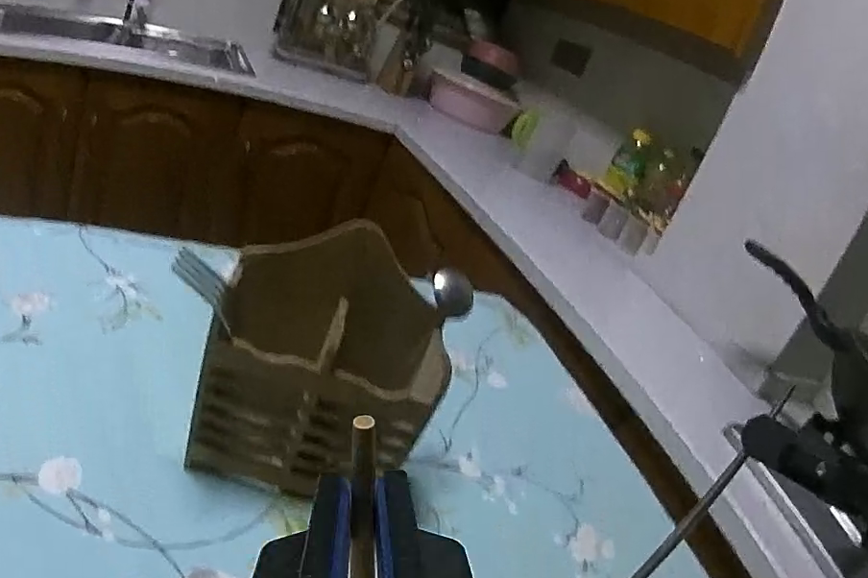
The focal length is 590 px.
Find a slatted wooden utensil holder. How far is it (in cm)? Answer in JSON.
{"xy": [327, 339], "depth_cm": 36.6}
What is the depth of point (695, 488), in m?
0.55
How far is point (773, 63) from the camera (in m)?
0.75
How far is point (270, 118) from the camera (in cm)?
125.4
